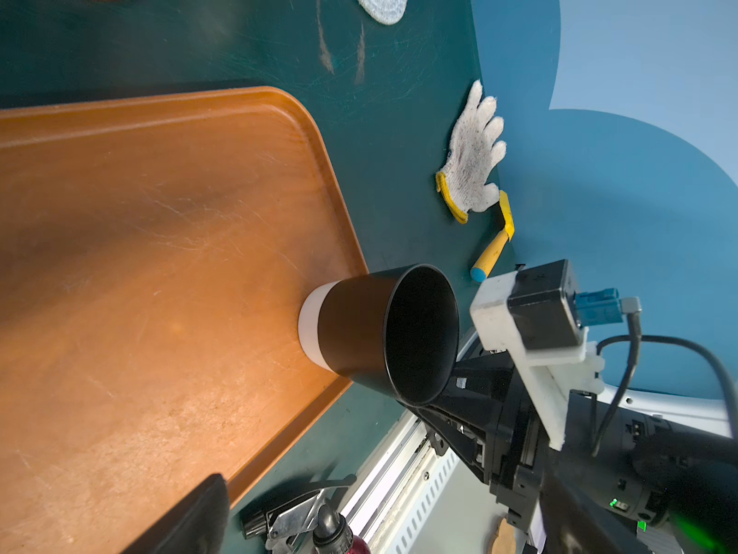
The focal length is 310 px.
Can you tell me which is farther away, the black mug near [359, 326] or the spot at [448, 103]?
The spot at [448, 103]
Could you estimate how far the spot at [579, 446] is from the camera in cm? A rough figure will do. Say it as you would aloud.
Seventeen centimetres
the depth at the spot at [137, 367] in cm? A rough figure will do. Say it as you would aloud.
Eighteen centimetres
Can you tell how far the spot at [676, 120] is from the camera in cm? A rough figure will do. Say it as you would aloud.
Forty-two centimetres
